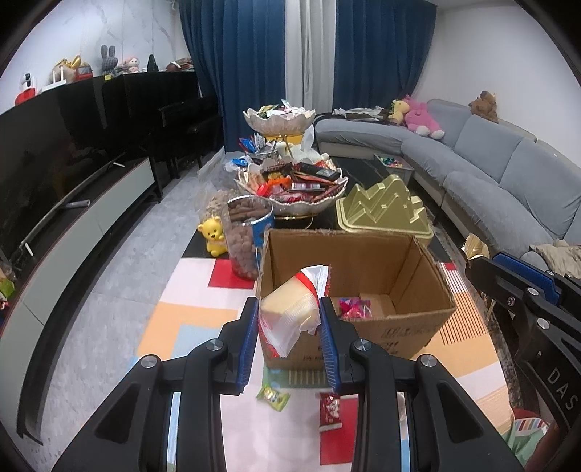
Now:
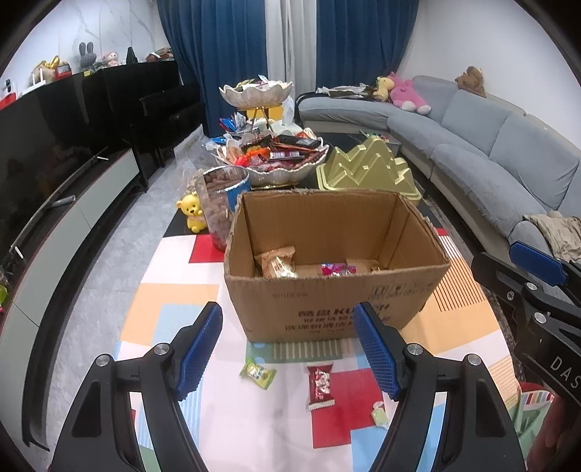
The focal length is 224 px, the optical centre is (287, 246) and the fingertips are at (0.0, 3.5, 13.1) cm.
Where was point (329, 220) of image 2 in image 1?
[348, 259]
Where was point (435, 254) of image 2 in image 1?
[443, 297]
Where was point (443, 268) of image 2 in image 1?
[450, 311]
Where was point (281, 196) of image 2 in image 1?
[305, 236]
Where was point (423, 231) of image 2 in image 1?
[434, 275]
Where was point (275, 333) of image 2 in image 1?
[292, 361]
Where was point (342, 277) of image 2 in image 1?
[361, 319]
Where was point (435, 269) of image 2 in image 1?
[442, 313]
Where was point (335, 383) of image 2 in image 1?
[343, 408]
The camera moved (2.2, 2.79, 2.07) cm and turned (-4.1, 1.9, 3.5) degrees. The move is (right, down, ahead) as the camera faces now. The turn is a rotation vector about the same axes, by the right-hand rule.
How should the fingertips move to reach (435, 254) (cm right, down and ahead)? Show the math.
In image 1: (443, 297)
Lens distortion: too large to triangulate
Estimated depth ≈ 21.7 cm
Right of the camera ≈ 17.0 cm
Down from the camera ≈ 0.9 cm
From the fingertips = (right, down, depth) − fingertips = (17.0, 0.9, 21.7) − (0.0, 3.5, 13.1) = (17.0, -2.6, 8.6) cm
Would the fingertips close on that exact spot? no
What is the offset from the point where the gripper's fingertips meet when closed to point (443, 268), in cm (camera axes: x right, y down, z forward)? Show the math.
In image 1: (450, 311)
Lens distortion: too large to triangulate
Estimated depth ≈ 18.7 cm
Right of the camera ≈ 15.9 cm
Down from the camera ≈ 2.2 cm
From the fingertips = (right, down, depth) − fingertips = (15.9, 2.2, 18.7) − (0.0, 3.5, 13.1) = (15.9, -1.3, 5.6) cm
Would the fingertips close on that exact spot? no
